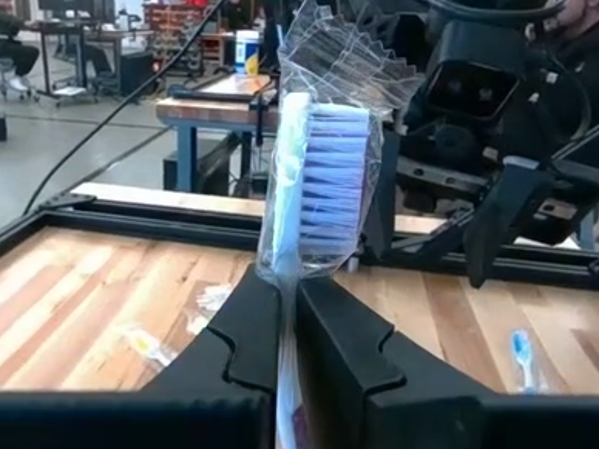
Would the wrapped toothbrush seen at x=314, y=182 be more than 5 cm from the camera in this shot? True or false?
true
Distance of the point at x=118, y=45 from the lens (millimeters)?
4766 mm
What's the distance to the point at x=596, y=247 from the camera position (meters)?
0.648 m
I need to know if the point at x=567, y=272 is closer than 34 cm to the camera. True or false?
false
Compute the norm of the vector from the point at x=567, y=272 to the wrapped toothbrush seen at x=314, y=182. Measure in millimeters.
595 mm
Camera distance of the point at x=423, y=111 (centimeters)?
33.3 cm
